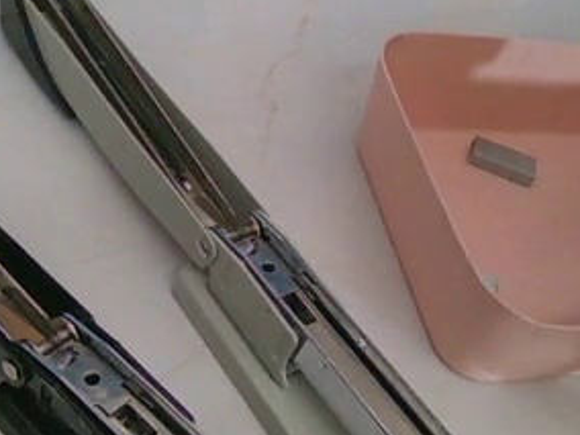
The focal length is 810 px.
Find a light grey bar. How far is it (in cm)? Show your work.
Pixel: (489, 156)
Edges: (470, 148), (534, 174)
Size in pixels = √((534 - 470)² + (174 - 148)²) = 69 px
Actual size ≈ 2.8 cm
Distance = focal length × actual size / size in pixels = 810 × 2.8 / 69 = 32.9 cm
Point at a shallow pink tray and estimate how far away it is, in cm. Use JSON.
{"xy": [521, 276], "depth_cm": 29.1}
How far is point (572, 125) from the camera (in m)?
0.348
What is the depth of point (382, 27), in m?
0.370
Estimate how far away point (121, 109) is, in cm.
25.6
